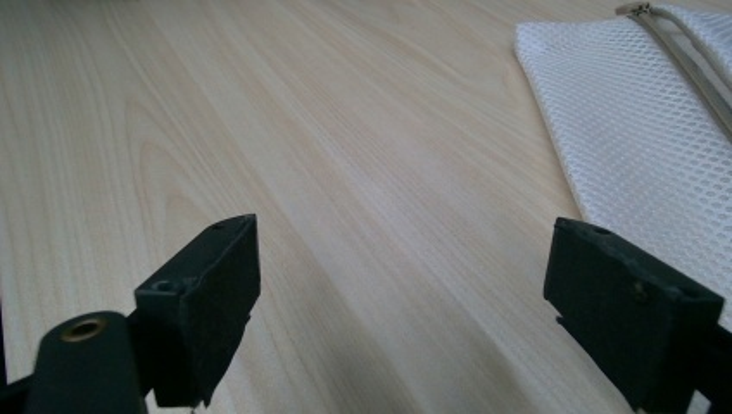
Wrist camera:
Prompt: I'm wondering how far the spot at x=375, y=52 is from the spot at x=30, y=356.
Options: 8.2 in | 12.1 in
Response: 8.2 in

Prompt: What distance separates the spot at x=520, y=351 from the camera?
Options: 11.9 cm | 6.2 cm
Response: 11.9 cm

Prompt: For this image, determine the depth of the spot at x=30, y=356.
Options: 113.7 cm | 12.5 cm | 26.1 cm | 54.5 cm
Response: 12.5 cm

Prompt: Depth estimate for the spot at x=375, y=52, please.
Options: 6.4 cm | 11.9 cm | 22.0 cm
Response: 22.0 cm

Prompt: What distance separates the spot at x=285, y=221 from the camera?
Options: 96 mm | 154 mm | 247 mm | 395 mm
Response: 154 mm

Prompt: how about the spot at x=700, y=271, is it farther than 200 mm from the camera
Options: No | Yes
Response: No

